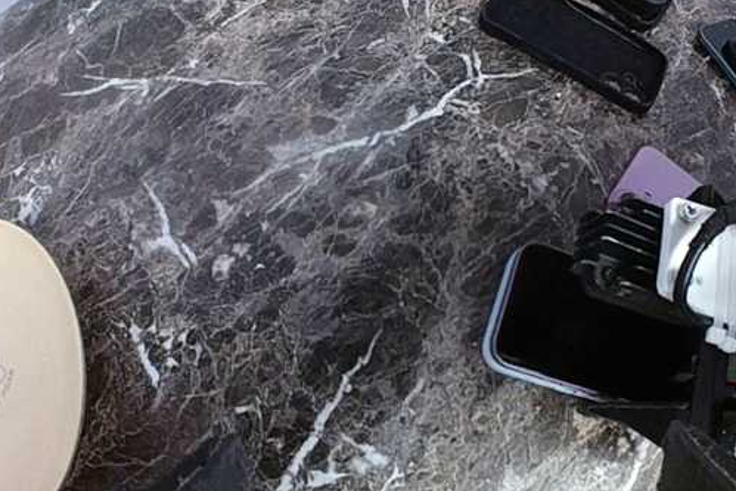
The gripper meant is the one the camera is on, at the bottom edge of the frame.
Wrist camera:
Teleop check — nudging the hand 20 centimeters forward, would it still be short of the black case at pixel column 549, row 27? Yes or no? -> Yes
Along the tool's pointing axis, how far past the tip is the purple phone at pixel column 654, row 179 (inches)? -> 9.6 inches
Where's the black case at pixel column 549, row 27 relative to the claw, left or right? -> Right
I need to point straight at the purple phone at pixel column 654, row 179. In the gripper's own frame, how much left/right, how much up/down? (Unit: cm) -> Right 14.1 centimeters, down 3.3 centimeters
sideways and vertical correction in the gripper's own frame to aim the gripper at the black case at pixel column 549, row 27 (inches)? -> Right 3.2 inches, up 2.3 inches
